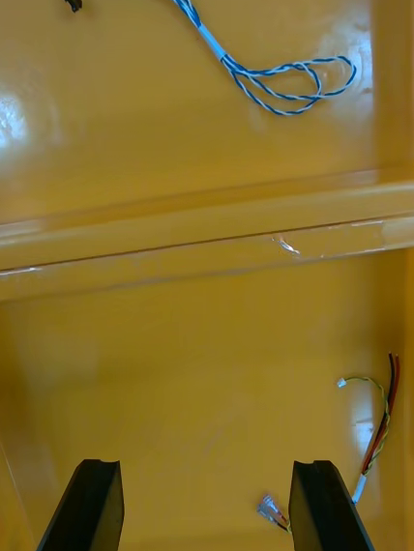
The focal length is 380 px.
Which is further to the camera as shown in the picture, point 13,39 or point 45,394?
point 45,394

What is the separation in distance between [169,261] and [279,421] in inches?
6.39

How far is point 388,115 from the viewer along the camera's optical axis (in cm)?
22.3

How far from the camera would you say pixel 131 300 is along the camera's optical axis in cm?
25.2

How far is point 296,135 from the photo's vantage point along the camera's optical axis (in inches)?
8.93

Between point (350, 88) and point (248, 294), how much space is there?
135 millimetres

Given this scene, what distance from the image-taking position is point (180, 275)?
182 millimetres

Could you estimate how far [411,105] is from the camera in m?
0.22

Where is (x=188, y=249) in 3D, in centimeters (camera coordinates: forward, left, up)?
(17.8, 0.9, 1.2)

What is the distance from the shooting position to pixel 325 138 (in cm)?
22.7

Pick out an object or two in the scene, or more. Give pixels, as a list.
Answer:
- cable [266, 75]

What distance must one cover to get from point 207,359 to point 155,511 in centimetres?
14.1

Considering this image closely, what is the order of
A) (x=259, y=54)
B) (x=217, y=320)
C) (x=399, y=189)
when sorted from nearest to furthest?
1. (x=399, y=189)
2. (x=259, y=54)
3. (x=217, y=320)

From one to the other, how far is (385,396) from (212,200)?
0.18 meters

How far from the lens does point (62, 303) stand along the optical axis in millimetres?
254

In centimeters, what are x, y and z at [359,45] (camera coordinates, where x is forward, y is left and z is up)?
(21.4, -8.5, 12.8)

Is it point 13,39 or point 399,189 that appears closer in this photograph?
point 399,189

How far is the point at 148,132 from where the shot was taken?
0.747ft
